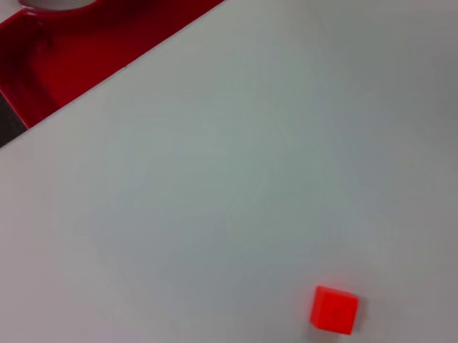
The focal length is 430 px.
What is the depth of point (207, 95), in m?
0.185
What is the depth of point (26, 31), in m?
0.604
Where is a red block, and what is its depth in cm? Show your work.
Location: (334, 309)
Endpoints: (313, 305), (355, 315)
Size in the image = √((355 - 313)² + (315 - 305)²) = 43 px
True size ≈ 1.7 cm
Distance = focal length · true size / size in the image = 430 · 1.7 / 43 = 17.0 cm
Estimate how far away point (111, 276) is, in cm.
18.1
